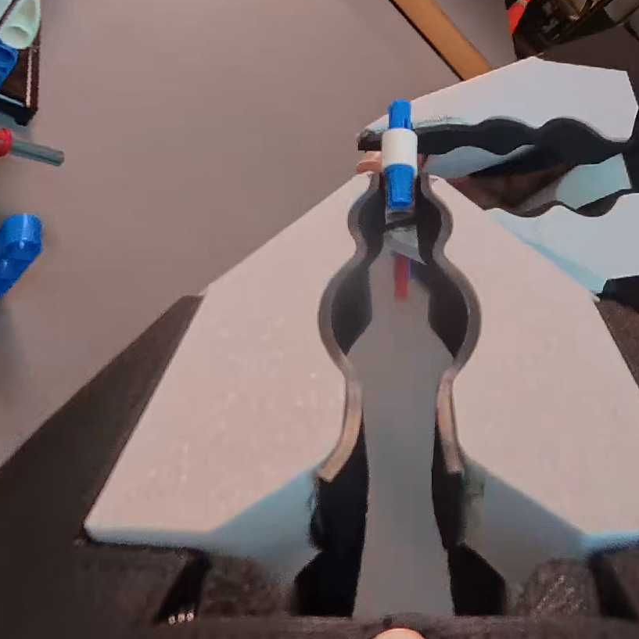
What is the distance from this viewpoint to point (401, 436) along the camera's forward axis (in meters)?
0.244

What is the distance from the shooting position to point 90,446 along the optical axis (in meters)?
0.080

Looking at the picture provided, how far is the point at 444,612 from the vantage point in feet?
0.695

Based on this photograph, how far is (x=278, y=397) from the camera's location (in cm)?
8.3

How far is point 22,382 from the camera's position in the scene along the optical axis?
0.516ft

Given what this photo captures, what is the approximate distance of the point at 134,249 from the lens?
201mm
